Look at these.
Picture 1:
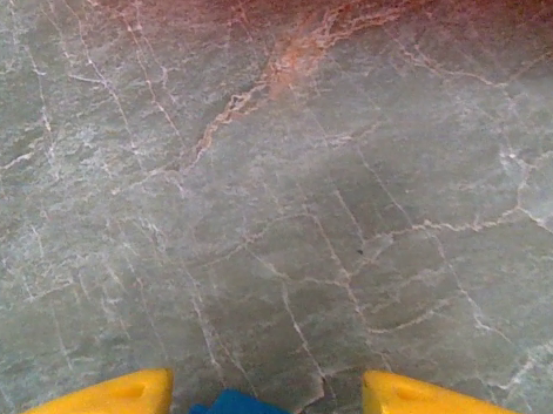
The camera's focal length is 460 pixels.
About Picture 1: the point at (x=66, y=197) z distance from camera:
4.5 inches
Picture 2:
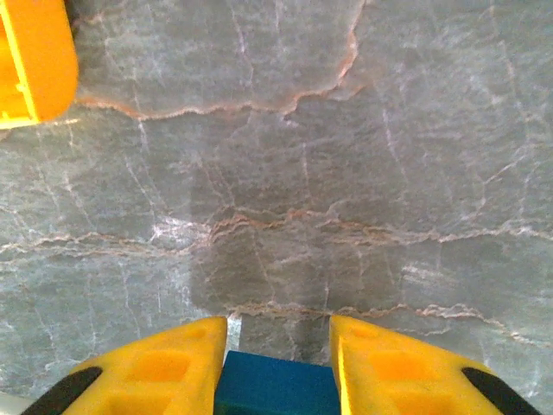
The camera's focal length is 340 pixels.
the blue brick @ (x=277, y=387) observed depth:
3.6 inches
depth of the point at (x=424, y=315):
3.9 inches
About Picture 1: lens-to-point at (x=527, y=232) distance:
3.8 inches
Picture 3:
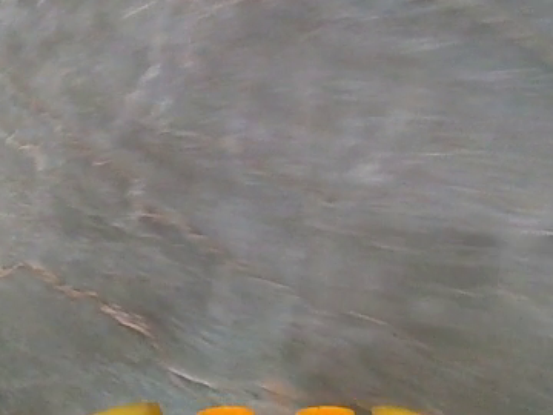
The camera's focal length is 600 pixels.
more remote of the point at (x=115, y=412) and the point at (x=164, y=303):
The point at (x=164, y=303)
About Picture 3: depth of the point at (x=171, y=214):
5.9 inches
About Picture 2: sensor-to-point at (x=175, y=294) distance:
4.2 inches
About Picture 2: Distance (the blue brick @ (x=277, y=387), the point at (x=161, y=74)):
3.6 inches
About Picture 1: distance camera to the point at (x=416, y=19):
4.0 inches
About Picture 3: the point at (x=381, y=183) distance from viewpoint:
5.4 inches
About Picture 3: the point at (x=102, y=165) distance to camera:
6.1 inches
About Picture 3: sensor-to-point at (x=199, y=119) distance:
5.9 inches
